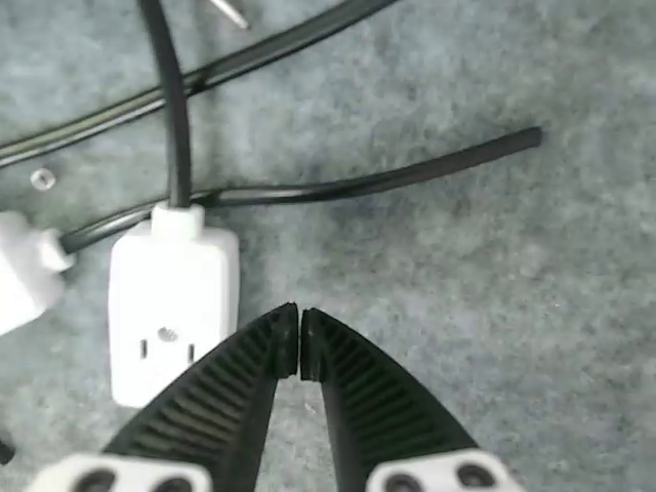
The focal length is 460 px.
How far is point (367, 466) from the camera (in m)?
0.078
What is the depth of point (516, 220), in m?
0.134
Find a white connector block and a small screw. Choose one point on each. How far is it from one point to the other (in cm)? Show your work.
White connector block: pixel (174, 271), depth ~ 11.9 cm
Small screw: pixel (42, 179), depth ~ 13.1 cm
Gap across the image ~ 4.8 cm
Depth gap = 13.1 - 11.9 = 1.2 cm
Total distance = sqrt(gap across the image**2 + depth gap**2) = sqrt(4.8**2 + 1.2**2) = 4.9 cm
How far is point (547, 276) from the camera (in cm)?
13.9
